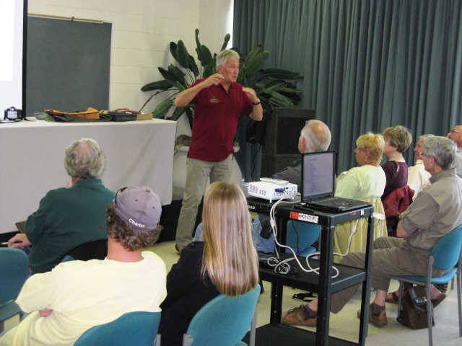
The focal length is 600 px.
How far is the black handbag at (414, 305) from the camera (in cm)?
372.3
